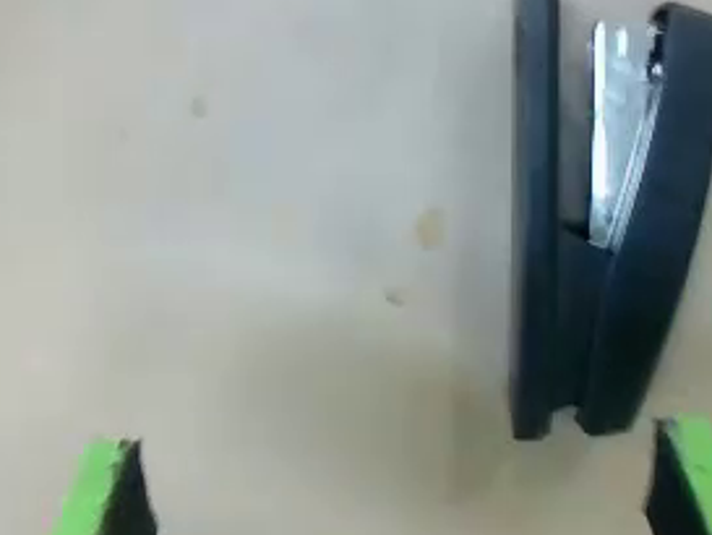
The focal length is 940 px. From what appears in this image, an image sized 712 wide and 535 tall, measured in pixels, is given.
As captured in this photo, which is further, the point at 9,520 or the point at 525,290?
the point at 9,520

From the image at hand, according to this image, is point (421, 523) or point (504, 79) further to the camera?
point (421, 523)

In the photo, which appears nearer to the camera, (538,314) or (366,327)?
(538,314)

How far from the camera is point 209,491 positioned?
0.295 meters

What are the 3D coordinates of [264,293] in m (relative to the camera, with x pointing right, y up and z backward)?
(-0.027, -0.008, -0.281)

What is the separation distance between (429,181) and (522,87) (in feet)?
0.157

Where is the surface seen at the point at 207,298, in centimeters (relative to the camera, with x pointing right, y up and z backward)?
(-4.5, -1.0, -28.4)

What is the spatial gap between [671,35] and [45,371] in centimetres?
21.6

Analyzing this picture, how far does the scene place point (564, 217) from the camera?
242 mm

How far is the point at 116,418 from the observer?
0.972 ft

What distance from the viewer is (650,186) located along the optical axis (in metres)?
0.229

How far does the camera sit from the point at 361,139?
26.9 centimetres

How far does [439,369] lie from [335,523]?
0.200 feet

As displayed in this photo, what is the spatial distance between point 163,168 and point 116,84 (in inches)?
1.17

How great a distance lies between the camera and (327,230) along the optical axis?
0.275 m

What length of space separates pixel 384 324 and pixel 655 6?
0.120 meters

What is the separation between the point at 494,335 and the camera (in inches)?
10.71

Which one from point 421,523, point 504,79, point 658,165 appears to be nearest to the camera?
point 658,165

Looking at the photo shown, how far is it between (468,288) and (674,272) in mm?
62

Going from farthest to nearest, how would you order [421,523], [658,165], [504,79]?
[421,523] > [504,79] > [658,165]

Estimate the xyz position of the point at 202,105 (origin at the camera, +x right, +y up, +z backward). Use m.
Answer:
(-0.046, 0.048, -0.275)

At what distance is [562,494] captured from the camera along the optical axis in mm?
277

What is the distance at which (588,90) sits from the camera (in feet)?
0.788
